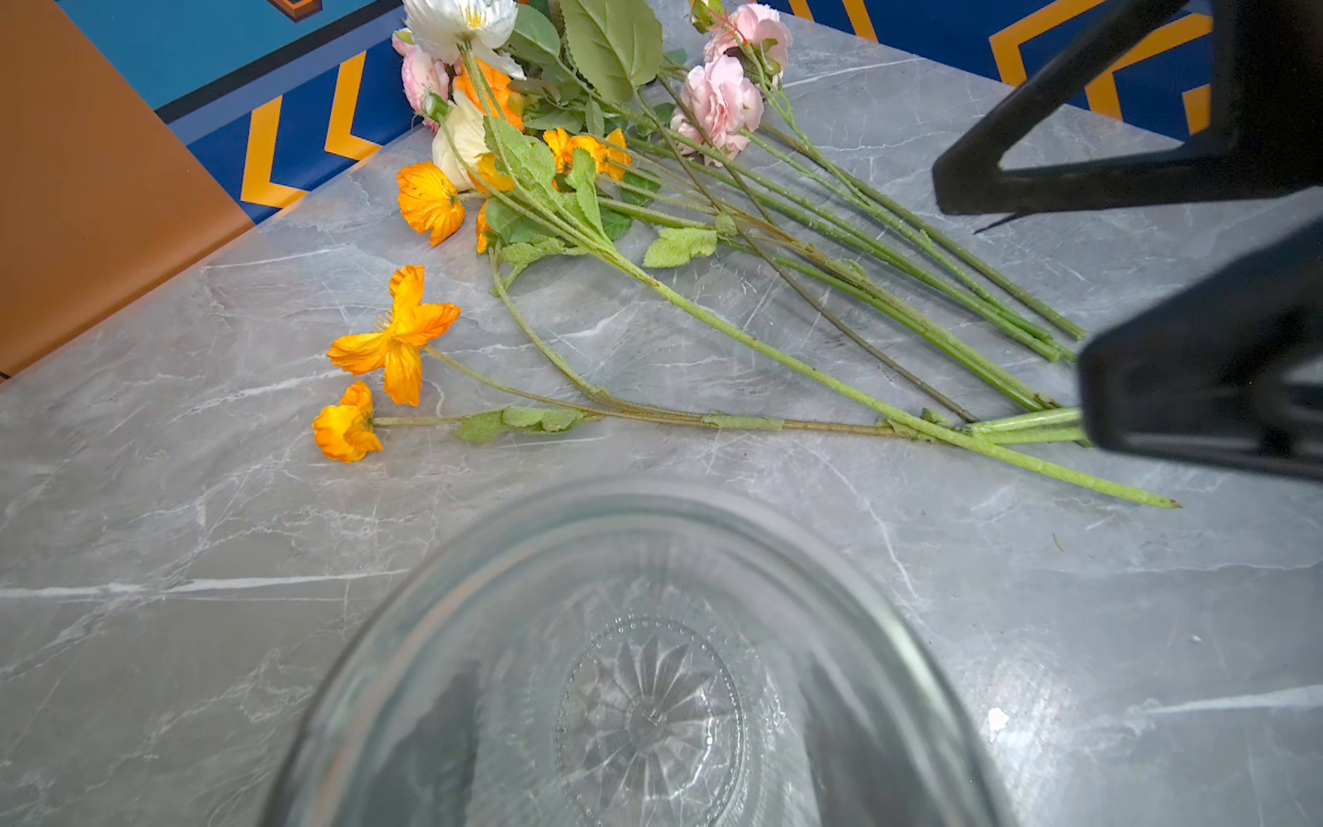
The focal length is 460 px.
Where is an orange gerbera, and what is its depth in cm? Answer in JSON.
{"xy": [429, 205], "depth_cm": 33.8}
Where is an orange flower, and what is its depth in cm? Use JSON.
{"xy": [342, 426], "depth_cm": 26.7}
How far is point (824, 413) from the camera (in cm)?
28.1
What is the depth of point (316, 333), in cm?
33.5
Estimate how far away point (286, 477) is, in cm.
28.3
